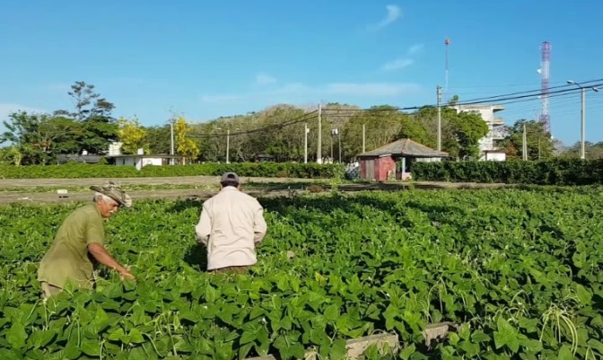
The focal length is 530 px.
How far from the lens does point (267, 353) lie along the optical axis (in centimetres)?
289

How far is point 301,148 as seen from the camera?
77200 mm

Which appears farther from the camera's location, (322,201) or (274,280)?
(322,201)

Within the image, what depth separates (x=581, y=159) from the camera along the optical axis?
35.0 metres

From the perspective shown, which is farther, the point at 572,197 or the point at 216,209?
the point at 572,197

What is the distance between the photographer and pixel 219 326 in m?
3.07

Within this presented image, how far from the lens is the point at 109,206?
14.8 feet

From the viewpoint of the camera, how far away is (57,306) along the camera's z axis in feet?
9.77

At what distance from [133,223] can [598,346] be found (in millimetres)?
6551

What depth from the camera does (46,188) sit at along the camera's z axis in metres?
33.5

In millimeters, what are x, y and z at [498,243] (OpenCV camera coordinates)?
(2167, 701, 5822)

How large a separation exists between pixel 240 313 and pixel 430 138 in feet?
244

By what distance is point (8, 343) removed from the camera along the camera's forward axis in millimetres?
2530

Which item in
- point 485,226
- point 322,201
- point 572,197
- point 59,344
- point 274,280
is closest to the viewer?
point 59,344

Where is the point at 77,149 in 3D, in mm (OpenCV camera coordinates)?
(-31356, -4274, 73969)

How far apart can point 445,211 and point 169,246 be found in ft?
21.1

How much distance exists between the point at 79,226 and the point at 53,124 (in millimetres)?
72694

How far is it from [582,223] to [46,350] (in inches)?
291

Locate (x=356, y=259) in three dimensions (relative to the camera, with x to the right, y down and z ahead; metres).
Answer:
(0.51, 0.74, 4.91)

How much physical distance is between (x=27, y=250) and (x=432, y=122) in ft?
248

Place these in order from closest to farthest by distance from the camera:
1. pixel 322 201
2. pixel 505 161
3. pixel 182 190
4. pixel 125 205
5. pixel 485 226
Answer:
pixel 125 205 < pixel 485 226 < pixel 322 201 < pixel 182 190 < pixel 505 161

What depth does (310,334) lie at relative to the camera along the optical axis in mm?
2809

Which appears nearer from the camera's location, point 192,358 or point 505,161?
point 192,358
